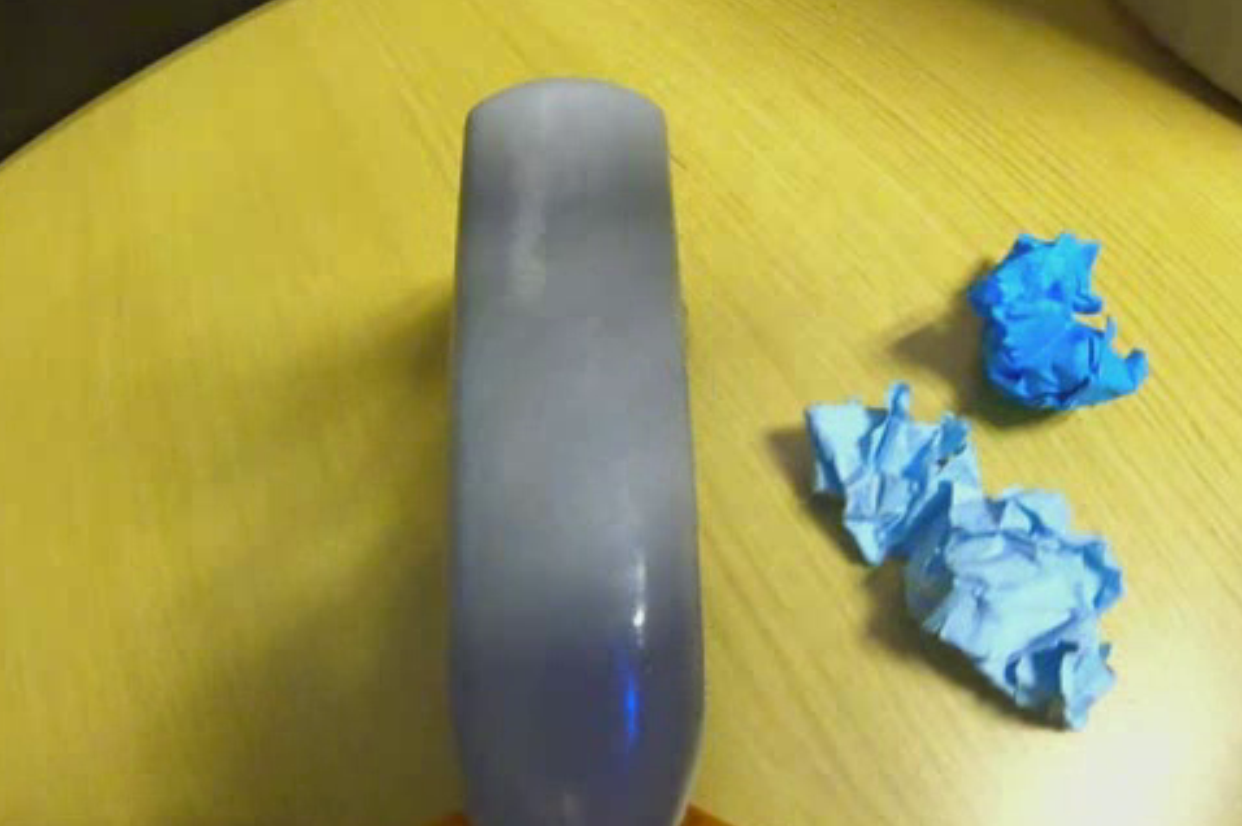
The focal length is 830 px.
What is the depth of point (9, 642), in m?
0.18
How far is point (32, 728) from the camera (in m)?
0.17
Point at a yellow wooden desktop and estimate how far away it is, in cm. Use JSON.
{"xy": [172, 577], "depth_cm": 18.6}
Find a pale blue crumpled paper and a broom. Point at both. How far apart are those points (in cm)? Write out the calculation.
Pale blue crumpled paper: at (978, 557), depth ≈ 15.0 cm
Broom: at (570, 525), depth ≈ 10.5 cm
Difference in the image plane ≈ 8.1 cm
Depth difference = 15.0 - 10.5 = 4.5 cm
Straight-line distance = √(difference in the image plane² + depth difference²) = √(8.1² + 4.5²) = 9.3 cm
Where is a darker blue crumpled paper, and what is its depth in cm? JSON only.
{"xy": [1056, 323], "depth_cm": 16.7}
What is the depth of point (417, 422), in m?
0.19
